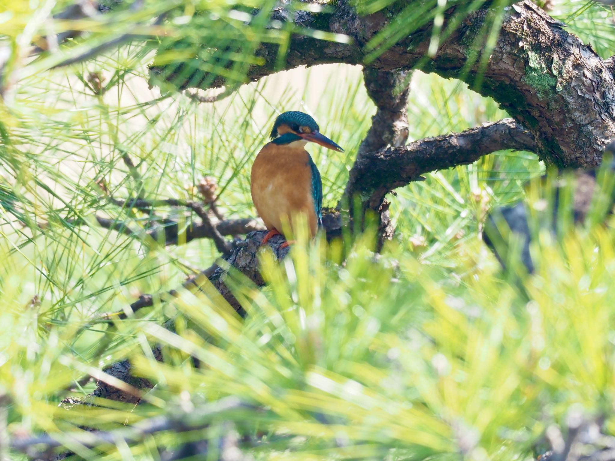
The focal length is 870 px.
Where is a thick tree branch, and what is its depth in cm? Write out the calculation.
Pixel: (433, 157)
Edges: (352, 183), (527, 130)
Size in pixels = √((527 − 352)² + (183 − 130)²) = 183 px
Actual size ≈ 15.0 cm
Depth = focal length × actual size / size in pixels = 870 × 15.0 / 183 = 71.3 cm
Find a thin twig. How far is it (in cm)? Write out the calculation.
Pixel: (211, 228)
Edges: (192, 201), (228, 253)
Size in pixels = √((228 − 192)² + (253 − 201)²) = 63 px
Actual size ≈ 5.8 cm
Depth = focal length × actual size / size in pixels = 870 × 5.8 / 63 = 80.1 cm
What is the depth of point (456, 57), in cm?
62.7
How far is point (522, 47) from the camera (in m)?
0.620
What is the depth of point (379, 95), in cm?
75.7
